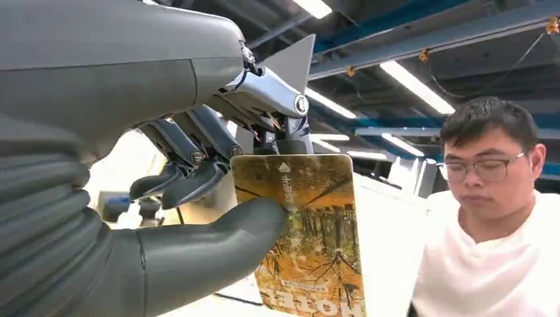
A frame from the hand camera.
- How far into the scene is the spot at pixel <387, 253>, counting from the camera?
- 46.6 cm
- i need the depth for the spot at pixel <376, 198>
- 45.2 cm
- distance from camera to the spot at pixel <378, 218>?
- 45.6 cm
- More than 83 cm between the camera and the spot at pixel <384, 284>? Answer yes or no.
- no
